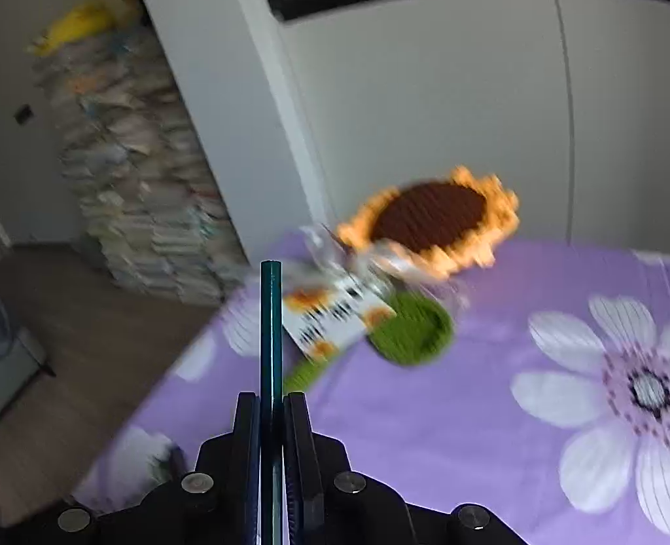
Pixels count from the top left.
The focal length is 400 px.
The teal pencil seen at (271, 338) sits 5.0in from the camera.
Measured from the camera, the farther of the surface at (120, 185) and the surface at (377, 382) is the surface at (120, 185).
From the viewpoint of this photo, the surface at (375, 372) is 14.1in away.
